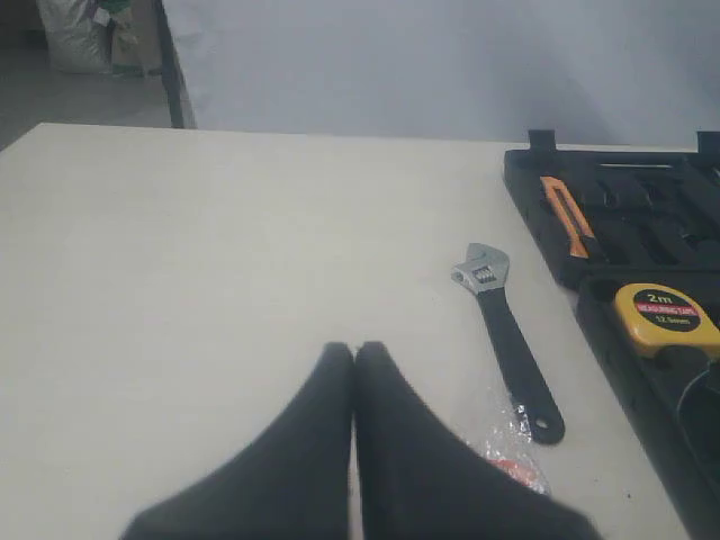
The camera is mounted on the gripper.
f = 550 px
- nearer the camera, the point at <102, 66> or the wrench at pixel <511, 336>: the wrench at pixel <511, 336>
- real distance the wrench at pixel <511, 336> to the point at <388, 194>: 209 mm
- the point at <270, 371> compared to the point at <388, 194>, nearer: the point at <270, 371>
